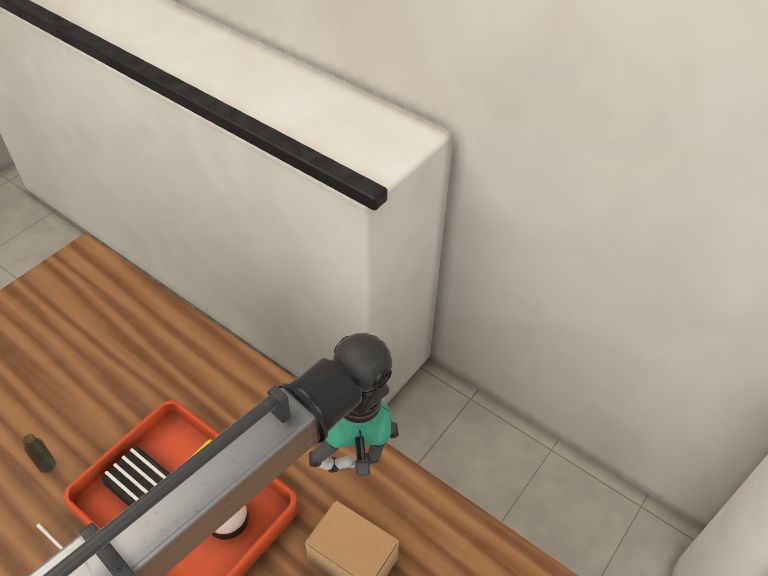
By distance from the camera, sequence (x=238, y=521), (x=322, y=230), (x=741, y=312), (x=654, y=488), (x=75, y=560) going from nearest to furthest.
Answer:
1. (x=75, y=560)
2. (x=238, y=521)
3. (x=741, y=312)
4. (x=322, y=230)
5. (x=654, y=488)

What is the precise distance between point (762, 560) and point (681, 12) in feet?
3.671

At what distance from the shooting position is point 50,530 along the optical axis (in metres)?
1.284

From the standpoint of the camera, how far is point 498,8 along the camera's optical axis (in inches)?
59.13

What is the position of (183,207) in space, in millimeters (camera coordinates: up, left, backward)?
(240, 598, -2196)

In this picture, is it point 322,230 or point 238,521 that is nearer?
point 238,521

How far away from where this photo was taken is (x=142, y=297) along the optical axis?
5.350 ft

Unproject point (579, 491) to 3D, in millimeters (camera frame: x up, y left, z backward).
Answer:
(-609, -585, -2203)

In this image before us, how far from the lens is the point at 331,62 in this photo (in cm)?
191.4

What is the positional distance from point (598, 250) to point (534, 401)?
2.300 feet

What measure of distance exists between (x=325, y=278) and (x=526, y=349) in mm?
642

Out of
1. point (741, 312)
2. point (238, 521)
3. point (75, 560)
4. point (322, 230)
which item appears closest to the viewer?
point (75, 560)

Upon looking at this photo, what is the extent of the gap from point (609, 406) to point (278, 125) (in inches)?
46.48

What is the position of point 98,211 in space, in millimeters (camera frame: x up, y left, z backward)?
(276, 1032, -2659)

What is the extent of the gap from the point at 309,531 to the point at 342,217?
719mm

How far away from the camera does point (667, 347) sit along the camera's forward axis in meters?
1.785

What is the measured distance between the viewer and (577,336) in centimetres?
196.6

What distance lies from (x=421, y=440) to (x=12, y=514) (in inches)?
50.05

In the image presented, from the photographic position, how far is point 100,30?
6.786 ft

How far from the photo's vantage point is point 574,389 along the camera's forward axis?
2.115m

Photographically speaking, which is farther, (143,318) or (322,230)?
(322,230)

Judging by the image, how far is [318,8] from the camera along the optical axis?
71.81 inches

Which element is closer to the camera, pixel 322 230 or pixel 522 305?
pixel 322 230
